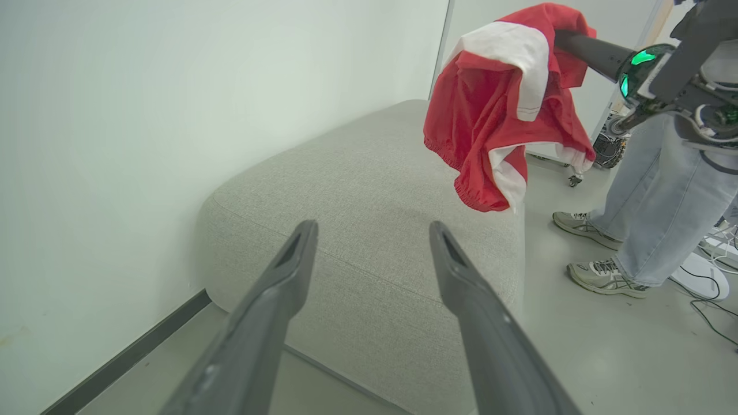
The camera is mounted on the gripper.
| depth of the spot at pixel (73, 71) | 30.9 centimeters |
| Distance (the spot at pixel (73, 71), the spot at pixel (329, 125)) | 58.9 centimeters |
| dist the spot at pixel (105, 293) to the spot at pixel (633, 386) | 111.6 centimeters |
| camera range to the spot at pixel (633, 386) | 62.6 centimeters |
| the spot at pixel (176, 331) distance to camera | 59.9 centimeters |
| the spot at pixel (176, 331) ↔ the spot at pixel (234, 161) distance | 39.6 centimeters |
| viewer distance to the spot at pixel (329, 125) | 83.8 centimeters |
